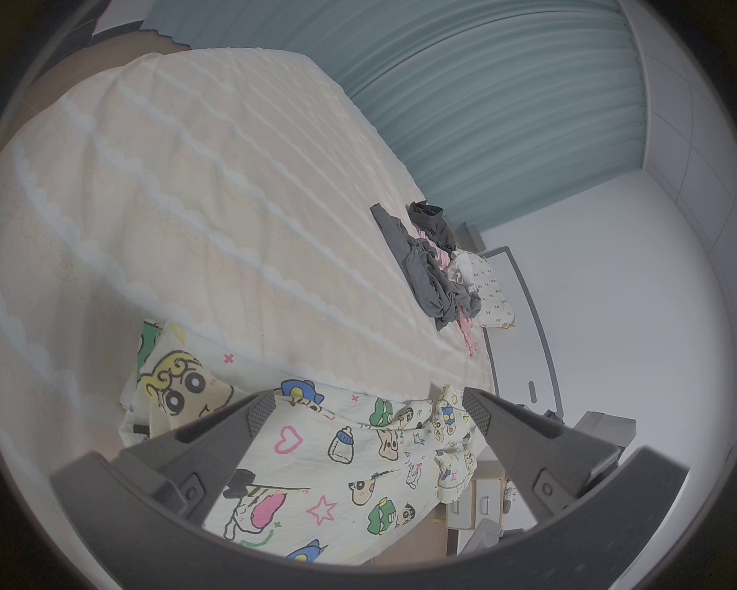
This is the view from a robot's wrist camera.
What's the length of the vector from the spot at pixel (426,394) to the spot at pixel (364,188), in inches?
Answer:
Around 18.0 inches
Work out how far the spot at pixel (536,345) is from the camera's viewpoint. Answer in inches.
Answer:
Around 44.6 inches
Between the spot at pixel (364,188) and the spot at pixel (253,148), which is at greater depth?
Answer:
The spot at pixel (364,188)
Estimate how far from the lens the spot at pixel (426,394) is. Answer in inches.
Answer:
Around 13.4 inches
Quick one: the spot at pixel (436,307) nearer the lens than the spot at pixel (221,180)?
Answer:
No
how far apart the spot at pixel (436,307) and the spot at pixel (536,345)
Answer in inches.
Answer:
Around 50.0 inches
